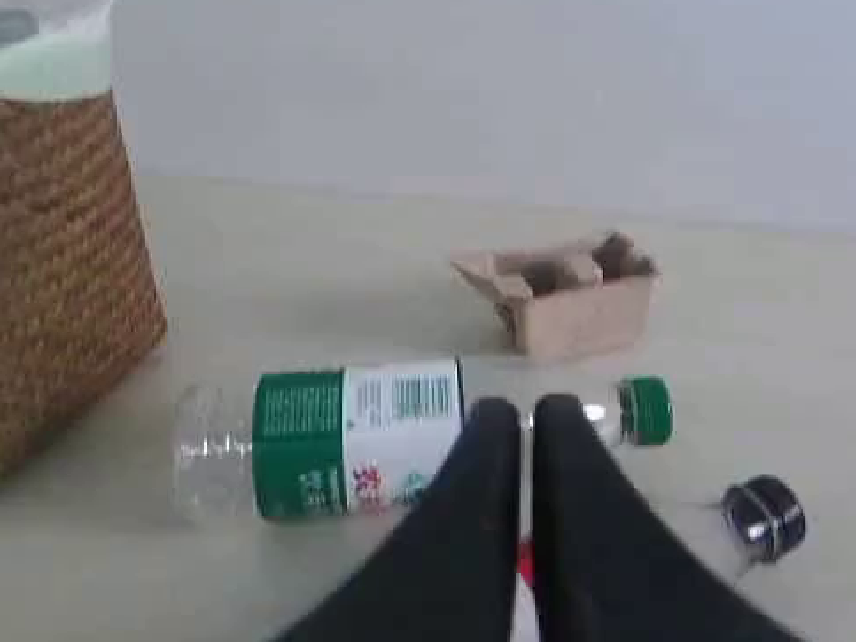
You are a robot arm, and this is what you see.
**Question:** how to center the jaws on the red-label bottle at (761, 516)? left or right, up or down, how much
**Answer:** right: 9.3 centimetres, down: 15.8 centimetres

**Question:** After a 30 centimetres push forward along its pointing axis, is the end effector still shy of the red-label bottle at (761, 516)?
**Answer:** no

